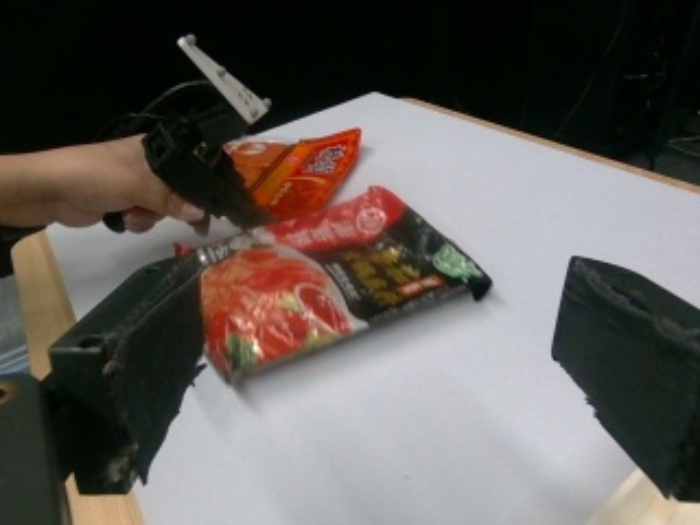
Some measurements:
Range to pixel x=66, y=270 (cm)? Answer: 43.3 centimeters
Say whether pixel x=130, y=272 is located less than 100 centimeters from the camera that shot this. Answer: Yep
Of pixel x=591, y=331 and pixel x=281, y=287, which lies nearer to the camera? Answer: Pixel x=591, y=331
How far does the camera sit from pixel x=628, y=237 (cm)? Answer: 39.5 centimeters
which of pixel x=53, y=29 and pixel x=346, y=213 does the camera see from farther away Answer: Pixel x=53, y=29
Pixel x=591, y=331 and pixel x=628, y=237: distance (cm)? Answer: 36.1 centimeters
